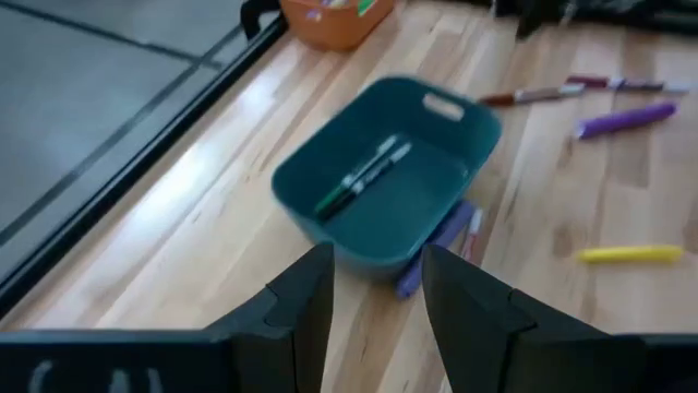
| distance, fingertips to the teal bin near x=388, y=179 | 29 centimetres |
